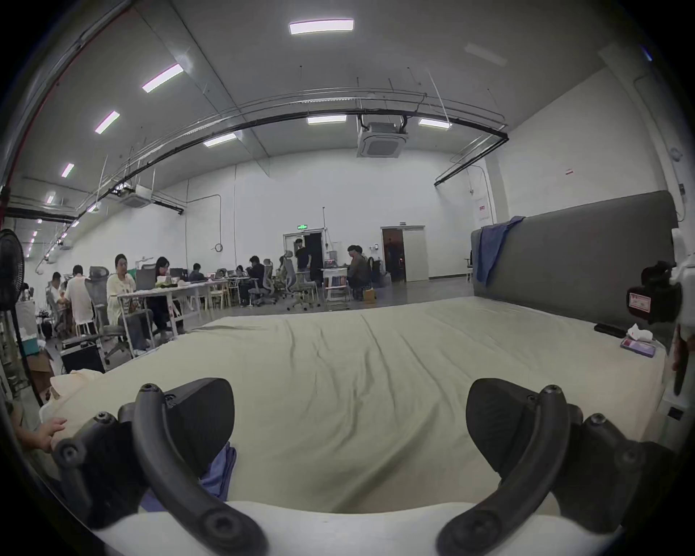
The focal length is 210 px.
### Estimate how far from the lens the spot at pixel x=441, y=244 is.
7332 millimeters

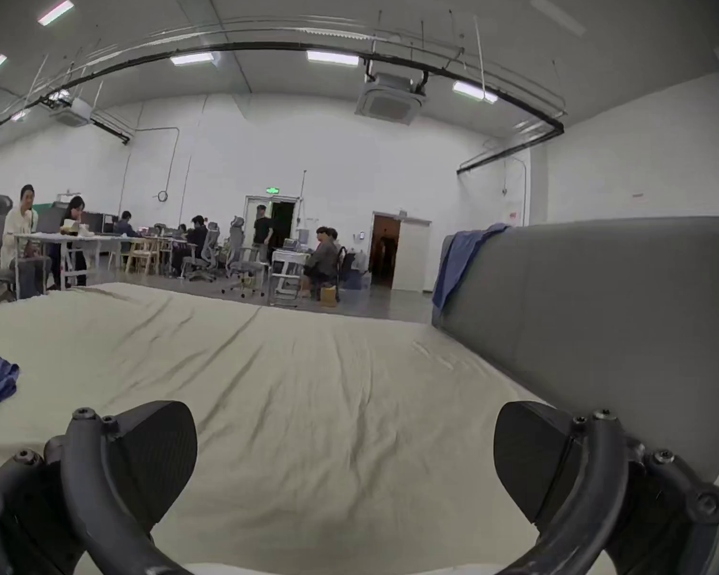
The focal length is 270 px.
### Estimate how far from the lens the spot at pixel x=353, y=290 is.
6207 millimeters

